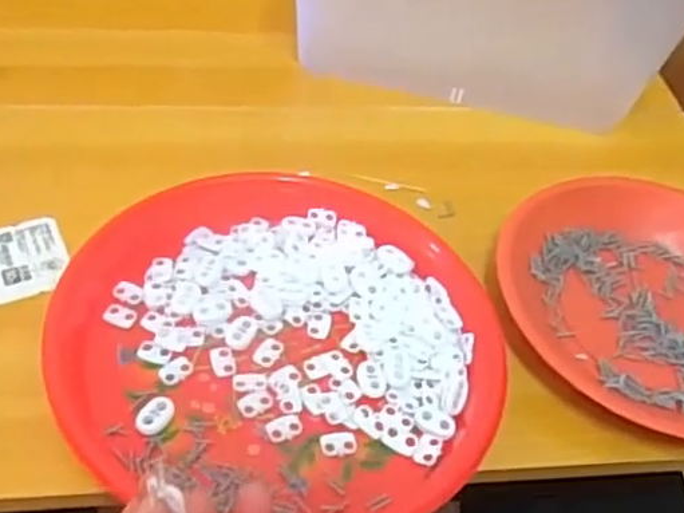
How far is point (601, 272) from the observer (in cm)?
53.2

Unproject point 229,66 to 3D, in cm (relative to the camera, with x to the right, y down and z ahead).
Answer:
(-9.3, -15.6, 67.1)

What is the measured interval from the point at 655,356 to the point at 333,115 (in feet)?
1.070

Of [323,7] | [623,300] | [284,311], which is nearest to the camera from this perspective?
[284,311]

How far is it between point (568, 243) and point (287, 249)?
0.601 feet

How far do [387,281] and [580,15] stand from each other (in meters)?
0.224

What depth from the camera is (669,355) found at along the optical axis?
19.48 inches

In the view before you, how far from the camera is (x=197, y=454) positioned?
16.11 inches

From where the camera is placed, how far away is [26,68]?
0.600 m

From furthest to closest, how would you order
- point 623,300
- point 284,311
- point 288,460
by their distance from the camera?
point 623,300
point 284,311
point 288,460

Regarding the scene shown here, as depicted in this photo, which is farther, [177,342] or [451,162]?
[451,162]

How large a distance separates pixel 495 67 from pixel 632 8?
0.099 meters

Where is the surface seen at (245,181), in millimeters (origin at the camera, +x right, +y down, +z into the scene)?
(-62, -48, 523)

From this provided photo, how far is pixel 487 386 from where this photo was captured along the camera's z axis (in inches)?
17.50

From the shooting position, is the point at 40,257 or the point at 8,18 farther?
the point at 8,18

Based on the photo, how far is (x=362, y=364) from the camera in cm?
45.6

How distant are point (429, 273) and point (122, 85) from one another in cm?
30.1

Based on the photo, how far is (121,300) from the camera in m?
0.464

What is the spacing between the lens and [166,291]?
0.468m

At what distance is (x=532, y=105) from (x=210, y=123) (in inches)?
10.00

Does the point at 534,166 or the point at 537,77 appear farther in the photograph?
the point at 534,166

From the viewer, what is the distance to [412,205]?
553 mm

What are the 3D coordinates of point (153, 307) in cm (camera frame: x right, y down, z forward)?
(-10.7, 2.9, 46.1)
